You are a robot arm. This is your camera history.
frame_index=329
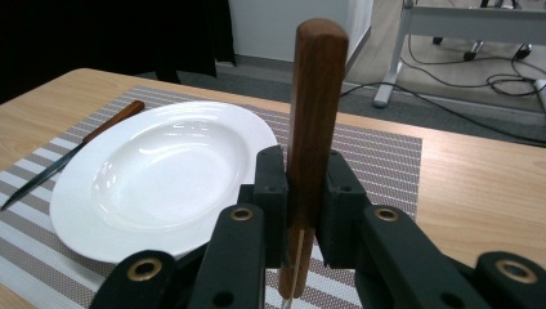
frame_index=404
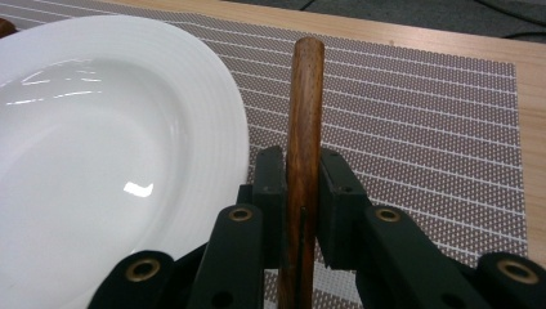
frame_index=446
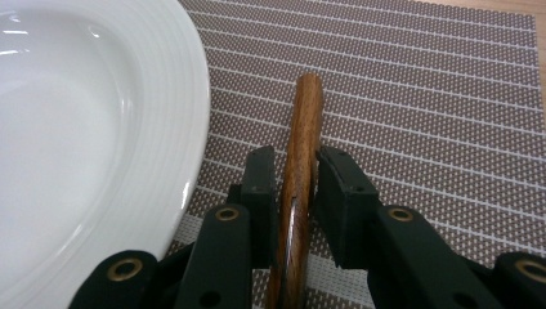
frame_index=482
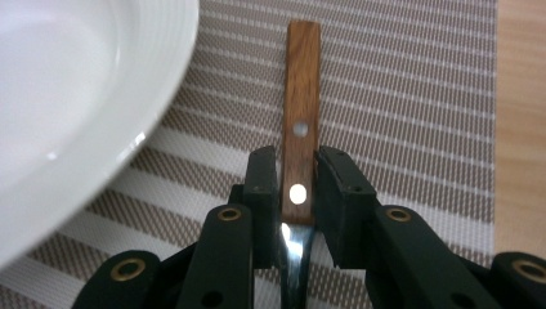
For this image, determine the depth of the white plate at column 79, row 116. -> About 13 centimeters.
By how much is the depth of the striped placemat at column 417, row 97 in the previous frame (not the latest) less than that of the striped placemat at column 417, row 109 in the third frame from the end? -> 3 centimeters.
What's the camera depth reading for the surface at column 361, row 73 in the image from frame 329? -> About 178 centimeters.
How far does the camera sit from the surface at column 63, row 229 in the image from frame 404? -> About 14 centimeters.
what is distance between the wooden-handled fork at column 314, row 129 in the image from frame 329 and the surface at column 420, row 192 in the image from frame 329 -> About 24 centimeters.
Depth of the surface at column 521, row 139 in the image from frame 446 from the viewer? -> About 12 centimeters.
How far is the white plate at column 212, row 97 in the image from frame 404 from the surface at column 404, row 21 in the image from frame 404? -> About 126 centimeters.
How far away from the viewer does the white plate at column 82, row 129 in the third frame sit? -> About 13 centimeters.
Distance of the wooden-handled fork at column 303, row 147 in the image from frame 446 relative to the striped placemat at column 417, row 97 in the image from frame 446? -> About 7 centimeters.
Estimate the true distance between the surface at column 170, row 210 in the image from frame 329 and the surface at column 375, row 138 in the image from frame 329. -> About 24 centimeters.
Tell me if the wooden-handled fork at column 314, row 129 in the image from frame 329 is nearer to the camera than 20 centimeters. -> Yes.
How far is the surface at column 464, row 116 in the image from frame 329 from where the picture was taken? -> About 139 centimeters.
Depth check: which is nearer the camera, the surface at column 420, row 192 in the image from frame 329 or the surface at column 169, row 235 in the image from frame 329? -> The surface at column 169, row 235 in the image from frame 329.
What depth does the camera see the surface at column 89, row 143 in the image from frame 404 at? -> About 17 centimeters.
